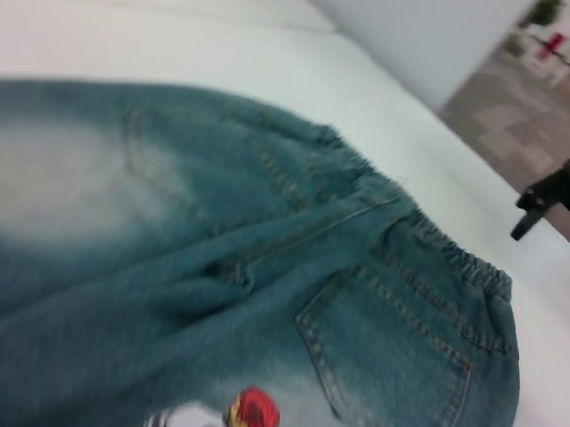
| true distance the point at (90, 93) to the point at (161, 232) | 4.9 inches |
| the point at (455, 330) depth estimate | 16.0 inches |
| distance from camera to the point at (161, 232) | 12.7 inches |
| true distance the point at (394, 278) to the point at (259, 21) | 17.4 inches |
